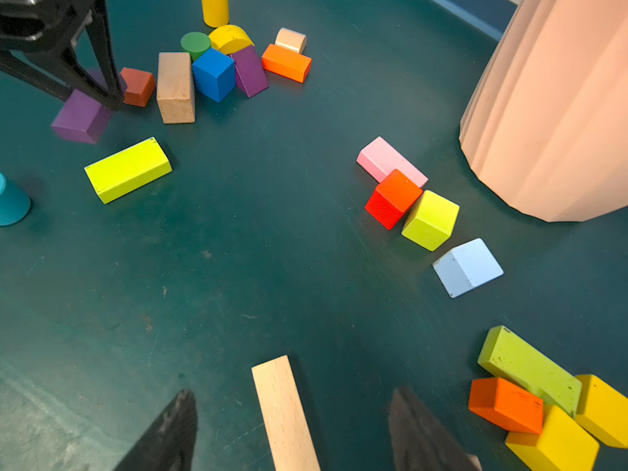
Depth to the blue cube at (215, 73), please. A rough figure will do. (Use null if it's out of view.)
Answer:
29 cm.
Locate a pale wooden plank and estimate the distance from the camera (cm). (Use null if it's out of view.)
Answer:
(287, 433), 19 cm
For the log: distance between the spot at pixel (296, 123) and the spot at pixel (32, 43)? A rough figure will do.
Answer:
21 cm.
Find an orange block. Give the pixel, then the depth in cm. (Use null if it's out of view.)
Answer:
(285, 62), 34 cm
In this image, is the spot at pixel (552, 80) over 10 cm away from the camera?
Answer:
Yes.
